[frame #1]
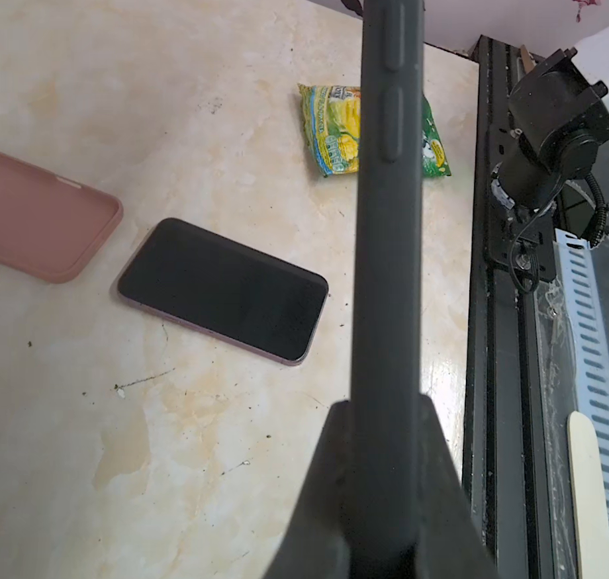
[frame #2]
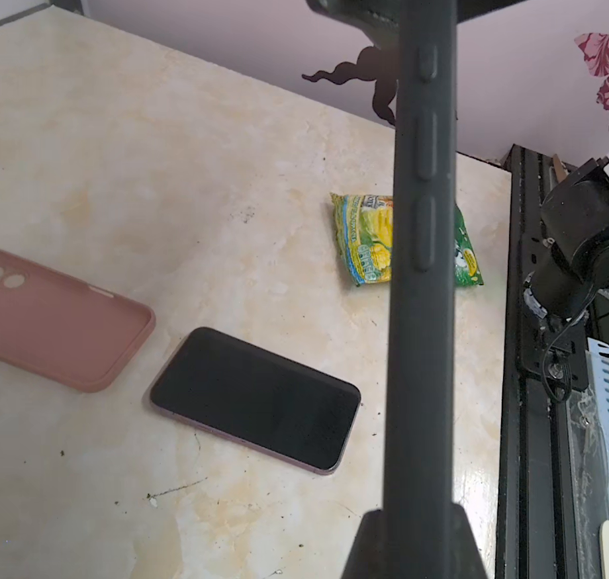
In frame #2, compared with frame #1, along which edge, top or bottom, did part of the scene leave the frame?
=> bottom
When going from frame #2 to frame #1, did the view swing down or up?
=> down
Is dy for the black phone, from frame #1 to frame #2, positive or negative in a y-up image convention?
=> negative
